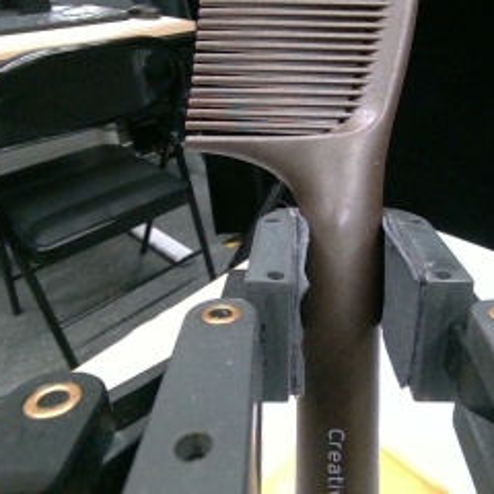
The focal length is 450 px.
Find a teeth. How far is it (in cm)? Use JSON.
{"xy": [285, 50], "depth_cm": 10.0}
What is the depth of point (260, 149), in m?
0.099
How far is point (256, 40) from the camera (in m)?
0.100
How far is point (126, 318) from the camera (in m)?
1.312
